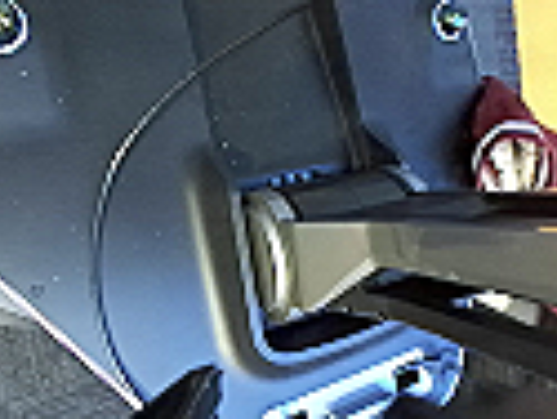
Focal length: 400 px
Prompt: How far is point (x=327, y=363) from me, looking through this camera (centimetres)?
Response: 43.3 cm.

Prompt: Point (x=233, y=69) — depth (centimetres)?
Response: 46.9 cm.

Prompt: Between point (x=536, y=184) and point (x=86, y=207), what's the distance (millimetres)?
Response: 514 mm.

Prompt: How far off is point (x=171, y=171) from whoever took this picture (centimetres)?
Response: 39.0 cm.

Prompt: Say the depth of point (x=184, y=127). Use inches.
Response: 15.8 in.

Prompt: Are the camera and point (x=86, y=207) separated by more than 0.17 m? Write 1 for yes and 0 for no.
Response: 1

